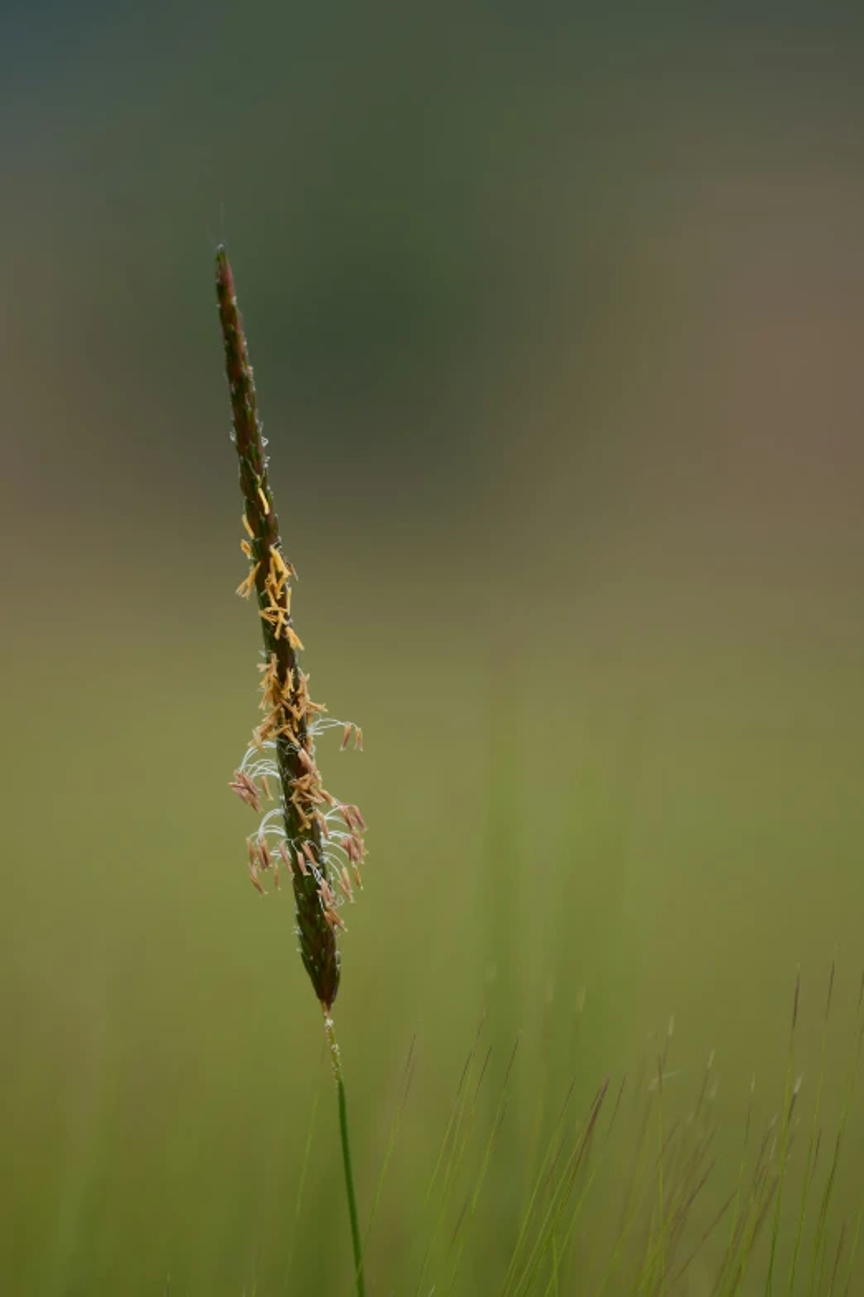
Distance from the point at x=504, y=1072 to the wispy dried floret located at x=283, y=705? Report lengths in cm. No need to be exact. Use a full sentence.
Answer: Taking depth into account, the wispy dried floret located at x=283, y=705 and the point at x=504, y=1072 are 9 cm apart.
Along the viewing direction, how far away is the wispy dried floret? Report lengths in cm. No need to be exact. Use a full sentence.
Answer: Along the camera's viewing axis, the wispy dried floret is 19 cm out.
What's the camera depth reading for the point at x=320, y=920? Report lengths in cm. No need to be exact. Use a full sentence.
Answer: Seen from the camera, the point at x=320, y=920 lies at a depth of 19 cm.
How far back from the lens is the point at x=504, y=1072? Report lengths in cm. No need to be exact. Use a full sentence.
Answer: The depth of the point at x=504, y=1072 is 26 cm.
